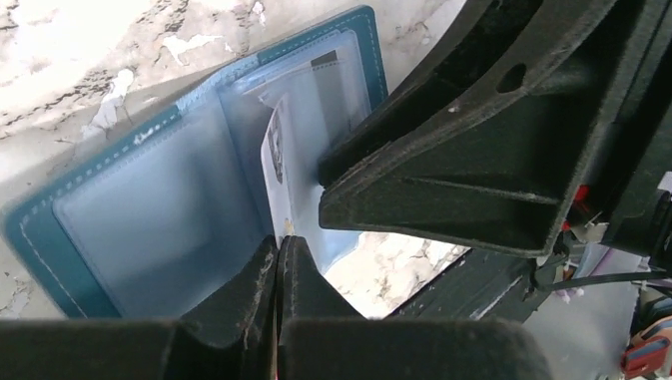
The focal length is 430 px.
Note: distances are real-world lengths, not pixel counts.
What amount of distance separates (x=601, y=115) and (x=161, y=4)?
0.13m

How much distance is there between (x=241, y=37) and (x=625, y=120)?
122 millimetres

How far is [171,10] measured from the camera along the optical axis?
134 millimetres

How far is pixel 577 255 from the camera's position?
18.51 inches

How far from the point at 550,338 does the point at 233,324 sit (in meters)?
0.50

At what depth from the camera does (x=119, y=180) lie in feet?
0.43

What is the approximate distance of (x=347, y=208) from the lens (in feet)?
0.52

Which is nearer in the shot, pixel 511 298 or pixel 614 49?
pixel 614 49

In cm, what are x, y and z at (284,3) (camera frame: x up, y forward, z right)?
(7.0, 16.2, -2.0)

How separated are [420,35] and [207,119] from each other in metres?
0.13

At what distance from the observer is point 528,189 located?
14.5 cm

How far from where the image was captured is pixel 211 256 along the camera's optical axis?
158mm

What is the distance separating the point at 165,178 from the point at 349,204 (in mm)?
65

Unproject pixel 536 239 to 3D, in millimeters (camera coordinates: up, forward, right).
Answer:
(-17, 155, 69)

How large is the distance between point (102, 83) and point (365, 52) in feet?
0.35

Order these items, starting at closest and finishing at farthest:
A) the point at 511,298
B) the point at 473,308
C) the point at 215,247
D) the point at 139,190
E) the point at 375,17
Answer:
the point at 139,190
the point at 215,247
the point at 375,17
the point at 473,308
the point at 511,298

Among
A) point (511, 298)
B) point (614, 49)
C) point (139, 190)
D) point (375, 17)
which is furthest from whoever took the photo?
point (511, 298)

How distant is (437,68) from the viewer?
160 mm

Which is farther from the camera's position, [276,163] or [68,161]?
[276,163]

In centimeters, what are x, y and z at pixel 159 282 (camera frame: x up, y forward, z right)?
(-3.2, 14.7, -6.2)

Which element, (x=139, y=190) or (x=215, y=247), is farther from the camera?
(x=215, y=247)

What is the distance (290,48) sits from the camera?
0.16 metres

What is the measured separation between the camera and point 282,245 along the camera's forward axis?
13.0 cm
